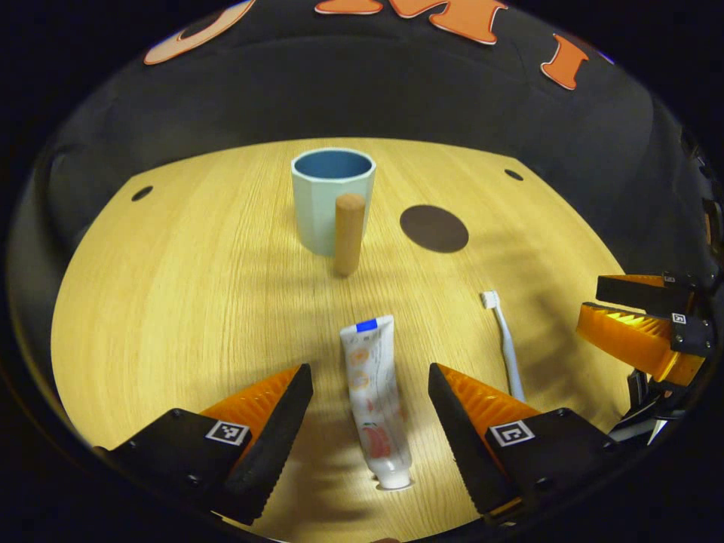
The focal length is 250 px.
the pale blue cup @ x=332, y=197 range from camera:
17 centimetres.
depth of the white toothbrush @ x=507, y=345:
19 centimetres.
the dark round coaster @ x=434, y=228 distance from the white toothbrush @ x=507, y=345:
17 centimetres.
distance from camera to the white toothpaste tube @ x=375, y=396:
15 centimetres.
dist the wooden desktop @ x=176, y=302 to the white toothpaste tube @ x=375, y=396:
21 centimetres.
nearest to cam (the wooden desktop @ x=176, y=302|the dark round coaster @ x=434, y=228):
The wooden desktop.
